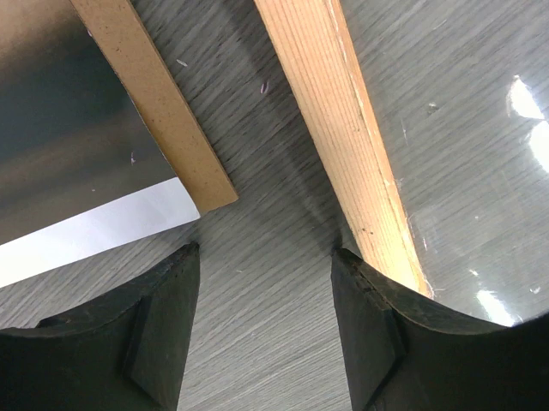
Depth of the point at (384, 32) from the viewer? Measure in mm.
Depth: 105 mm.
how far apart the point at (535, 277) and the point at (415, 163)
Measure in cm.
Approximately 8.8 cm.
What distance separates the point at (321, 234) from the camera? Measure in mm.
That's 145 mm.
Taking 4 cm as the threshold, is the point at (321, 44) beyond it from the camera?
Yes.
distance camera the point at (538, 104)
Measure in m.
Its depth is about 0.118 m.
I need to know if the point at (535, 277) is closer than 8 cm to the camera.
No.
